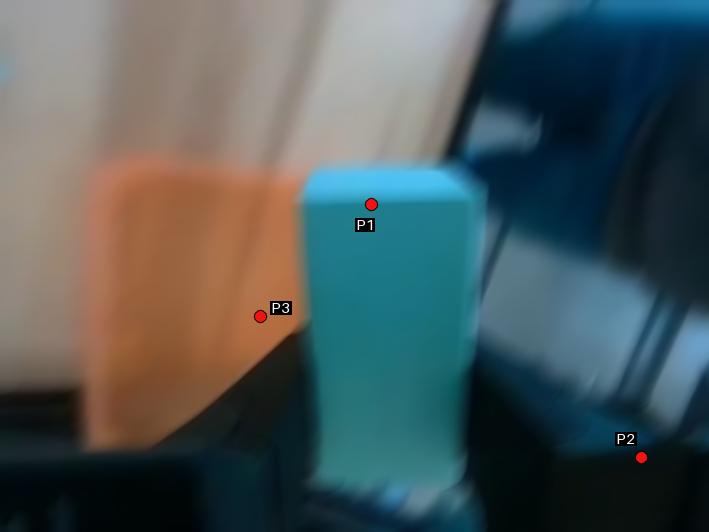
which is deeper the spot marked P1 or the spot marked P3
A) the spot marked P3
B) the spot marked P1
A)
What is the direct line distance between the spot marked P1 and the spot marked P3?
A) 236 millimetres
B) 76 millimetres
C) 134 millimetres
A)
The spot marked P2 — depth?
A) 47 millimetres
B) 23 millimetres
A)
